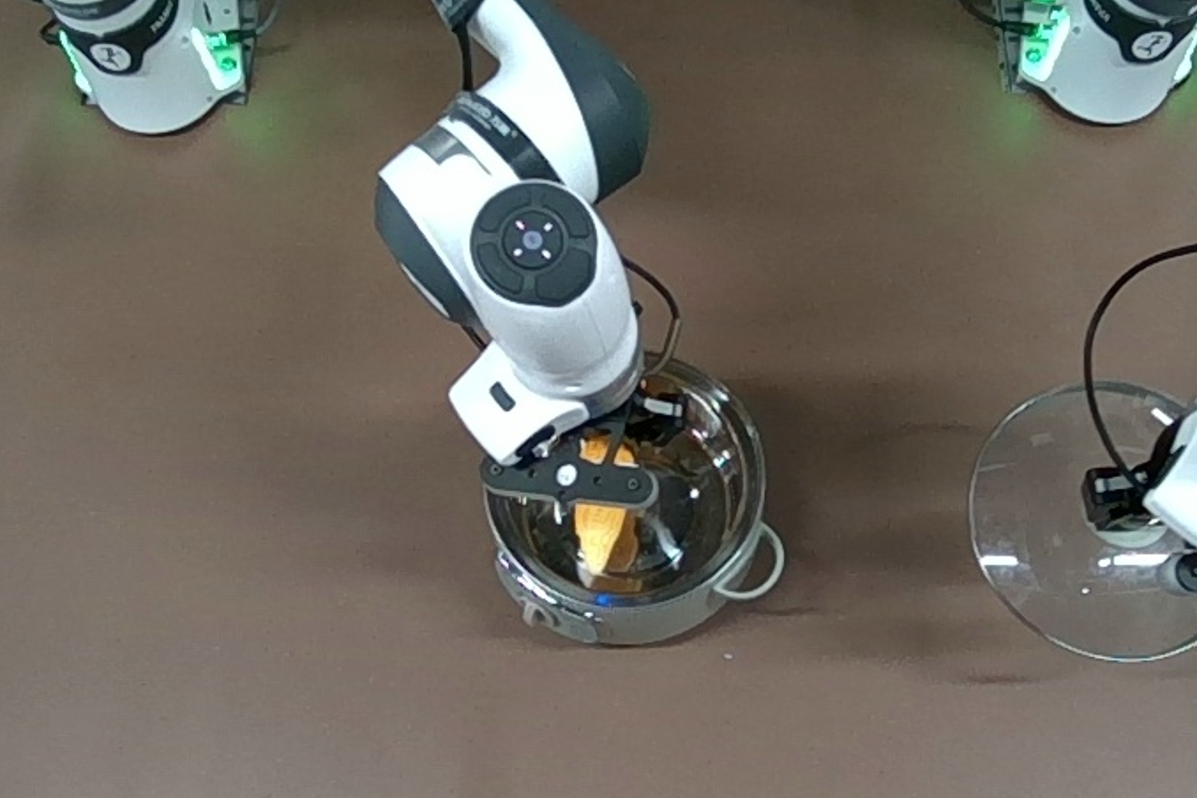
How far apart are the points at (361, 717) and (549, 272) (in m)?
0.588
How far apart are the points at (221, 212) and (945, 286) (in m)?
0.768
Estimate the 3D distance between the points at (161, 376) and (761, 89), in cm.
70.7
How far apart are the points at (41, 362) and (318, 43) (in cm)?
46.9
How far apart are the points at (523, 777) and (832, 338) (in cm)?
52.7
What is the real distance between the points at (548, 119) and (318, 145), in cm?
69.9
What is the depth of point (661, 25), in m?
1.304
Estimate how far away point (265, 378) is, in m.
1.175
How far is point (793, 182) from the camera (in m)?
1.247
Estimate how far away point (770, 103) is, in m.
1.269
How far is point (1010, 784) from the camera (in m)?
1.023
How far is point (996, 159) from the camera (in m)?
1.252
